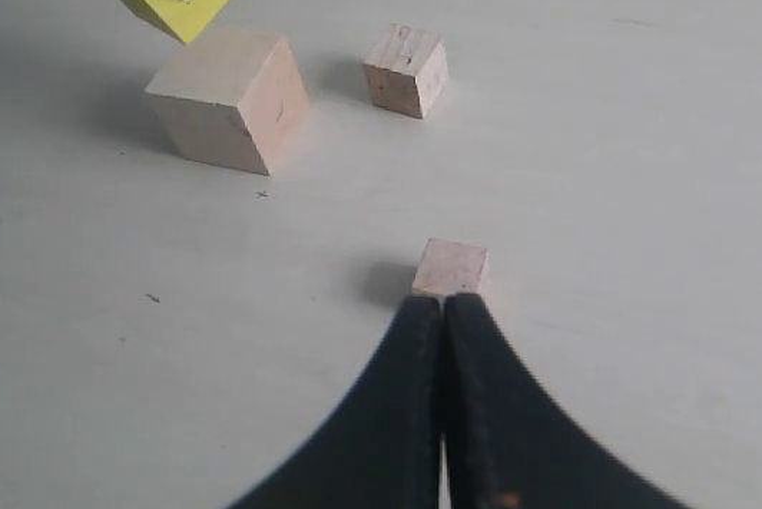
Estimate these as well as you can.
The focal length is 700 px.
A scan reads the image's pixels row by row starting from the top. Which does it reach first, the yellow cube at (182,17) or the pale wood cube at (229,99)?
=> the yellow cube
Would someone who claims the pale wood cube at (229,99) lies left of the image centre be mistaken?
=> no
